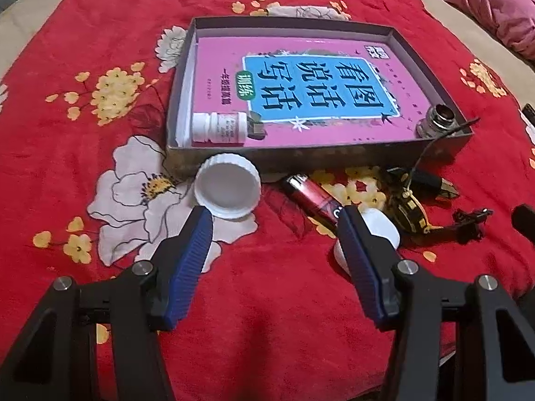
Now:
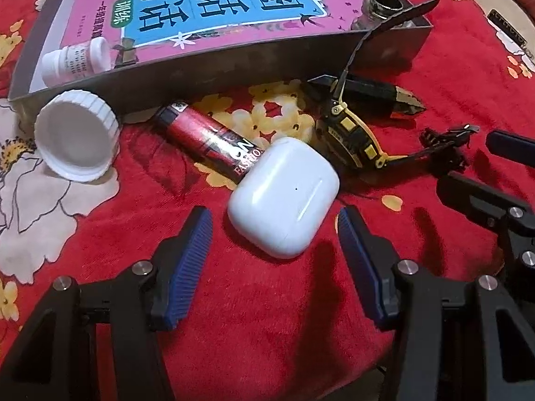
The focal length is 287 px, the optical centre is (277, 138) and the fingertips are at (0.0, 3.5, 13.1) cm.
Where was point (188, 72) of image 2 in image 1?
[305, 153]
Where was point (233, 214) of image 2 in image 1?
[337, 254]
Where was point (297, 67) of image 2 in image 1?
[378, 158]
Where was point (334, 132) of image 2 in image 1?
[402, 208]
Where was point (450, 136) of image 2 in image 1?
[473, 216]
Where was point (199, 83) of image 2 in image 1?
[312, 161]
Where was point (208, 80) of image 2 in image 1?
[318, 159]
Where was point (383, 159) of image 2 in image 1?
[429, 228]
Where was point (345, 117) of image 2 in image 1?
[410, 200]
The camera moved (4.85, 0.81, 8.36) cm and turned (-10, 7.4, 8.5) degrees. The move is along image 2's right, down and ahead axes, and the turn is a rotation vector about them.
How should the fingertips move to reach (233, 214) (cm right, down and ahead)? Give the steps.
Same point in image 1: (337, 254)
Lens distortion: too large to triangulate
Depth ≈ 12.3 cm
Right of the camera = (x - centre x) × depth / focal length = (233 - 277) × 12.3 / 287 = -1.9 cm
Down from the camera = (y - centre y) × depth / focal length = (214 - 138) × 12.3 / 287 = 3.3 cm
From the fingertips = (right, down, depth) - fingertips = (-1.9, 3.3, 12.3) - (0.0, 3.5, 13.1) = (-1.9, -0.2, -0.8) cm
Is that point where the fingertips would close? yes
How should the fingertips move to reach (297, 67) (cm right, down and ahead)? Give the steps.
Same point in image 1: (378, 158)
Lens distortion: too large to triangulate
Depth ≈ 18.1 cm
Right of the camera = (x - centre x) × depth / focal length = (297 - 277) × 18.1 / 287 = 1.3 cm
Down from the camera = (y - centre y) × depth / focal length = (67 - 138) × 18.1 / 287 = -4.5 cm
From the fingertips = (right, down, depth) - fingertips = (1.3, -4.5, 18.1) - (0.0, 3.5, 13.1) = (1.3, -8.0, 5.0) cm
Is that point where the fingertips would close? no
